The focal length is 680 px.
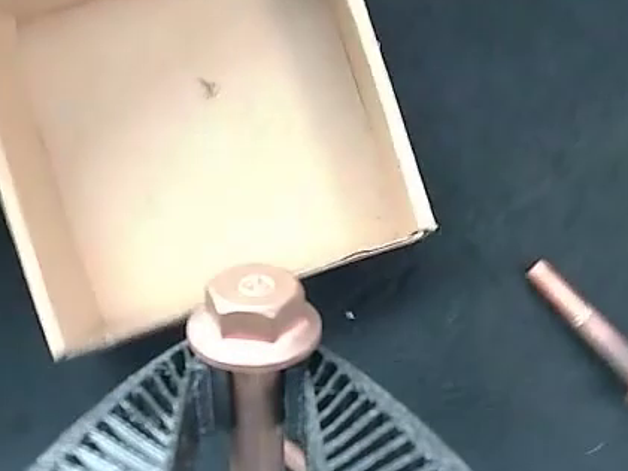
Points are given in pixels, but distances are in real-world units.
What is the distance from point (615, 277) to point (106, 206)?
0.704 feet

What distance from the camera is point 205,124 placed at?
0.933 ft

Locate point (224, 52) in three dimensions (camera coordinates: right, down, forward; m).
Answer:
(-0.038, -0.077, 0.287)

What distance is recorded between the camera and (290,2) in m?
0.290

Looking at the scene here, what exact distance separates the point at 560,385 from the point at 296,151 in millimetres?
147

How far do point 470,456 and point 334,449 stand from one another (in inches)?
7.70

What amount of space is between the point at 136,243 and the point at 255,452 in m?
0.167

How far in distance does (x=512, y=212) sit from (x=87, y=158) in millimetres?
179

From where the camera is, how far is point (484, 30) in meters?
0.296

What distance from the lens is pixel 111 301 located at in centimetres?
27.6

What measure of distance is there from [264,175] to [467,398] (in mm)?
125

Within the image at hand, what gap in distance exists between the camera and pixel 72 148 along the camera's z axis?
28.2cm

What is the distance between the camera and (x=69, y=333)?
253 millimetres

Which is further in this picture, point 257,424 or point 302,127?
point 302,127

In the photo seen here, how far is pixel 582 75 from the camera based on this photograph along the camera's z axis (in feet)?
0.967

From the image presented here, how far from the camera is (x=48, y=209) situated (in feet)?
0.887

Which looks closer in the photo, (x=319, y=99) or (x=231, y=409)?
(x=231, y=409)

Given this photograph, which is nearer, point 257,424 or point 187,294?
point 257,424

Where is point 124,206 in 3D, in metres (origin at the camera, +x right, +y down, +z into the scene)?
(-0.079, -0.012, 0.281)

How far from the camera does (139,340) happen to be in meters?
0.278

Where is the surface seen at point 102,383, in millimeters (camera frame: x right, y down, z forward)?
(-87, 61, 275)
